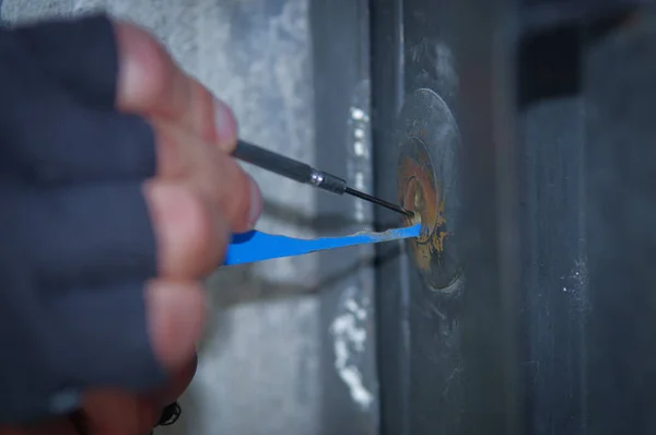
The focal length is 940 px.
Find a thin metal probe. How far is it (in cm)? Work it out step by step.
Location: (305, 173)
Edge pixels: (235, 149), (412, 214)
Apparent size = sqrt((412 - 235)**2 + (214 - 149)**2) = 189 px
True size ~ 6.4 cm
Depth = focal length * true size / apparent size = 940 * 6.4 / 189 = 31.8 cm
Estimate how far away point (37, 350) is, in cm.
24.8
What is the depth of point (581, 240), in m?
0.273
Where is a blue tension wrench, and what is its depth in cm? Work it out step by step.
Location: (300, 246)
Edge pixels: (227, 250), (418, 233)
Apparent size = sqrt((418 - 227)**2 + (250 - 233)**2) = 192 px
True size ~ 6.2 cm
Depth = focal length * true size / apparent size = 940 * 6.2 / 192 = 30.4 cm
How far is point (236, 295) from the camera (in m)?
0.421
